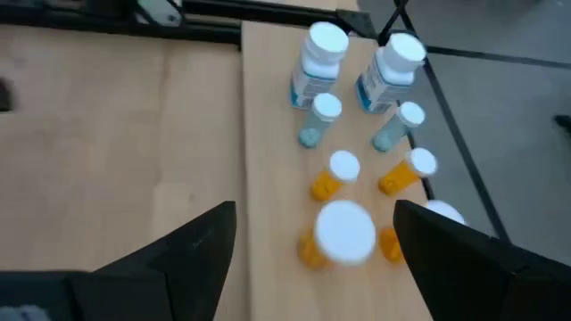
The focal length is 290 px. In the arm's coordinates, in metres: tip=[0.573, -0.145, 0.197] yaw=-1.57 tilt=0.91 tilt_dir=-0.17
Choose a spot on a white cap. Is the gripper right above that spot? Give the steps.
White cap: at (345, 234)
Where the gripper would land: (259, 275)
Gap right in the picture ~ 0.051 m
Gap up in the picture ~ 0.019 m
Picture right, in the arm's axes = (cos(yaw), sin(yaw)) = (cos(-1.57), sin(-1.57)) = (0.001, -1.000)
Picture up, in the arm's axes = (-sin(yaw), cos(yaw)) = (1.000, 0.001)
Move = gap right * picture right + gap up * picture up = 0.051 * (0.001, -1.000) + 0.019 * (1.000, 0.001) = (0.019, -0.051) m
Goal = tip + move = (0.573, -0.145) + (0.019, -0.051) = (0.592, -0.196) m
Length of the move = sqrt(0.019**2 + (-0.051)**2) = 0.054 m
Lined up (within 0.02 m)? 0.054 >= 0.02, so no
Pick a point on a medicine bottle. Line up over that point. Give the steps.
Medicine bottle: at (326, 44)
Where the gripper would land: (259, 275)
Gap right in the picture ~ 0.038 m
Gap up in the picture ~ 0.186 m
Picture right, in the arm's axes = (cos(yaw), sin(yaw)) = (cos(-1.57), sin(-1.57)) = (0.001, -1.000)
Picture up, in the arm's axes = (-sin(yaw), cos(yaw)) = (1.000, 0.001)
Move = gap right * picture right + gap up * picture up = 0.038 * (0.001, -1.000) + 0.186 * (1.000, 0.001) = (0.186, -0.038) m
Goal = tip + move = (0.573, -0.145) + (0.186, -0.038) = (0.759, -0.183) m
Length of the move = sqrt(0.186**2 + (-0.038)**2) = 0.190 m
Lined up to begin with (within 0.02 m)? 0.190 >= 0.02, so no
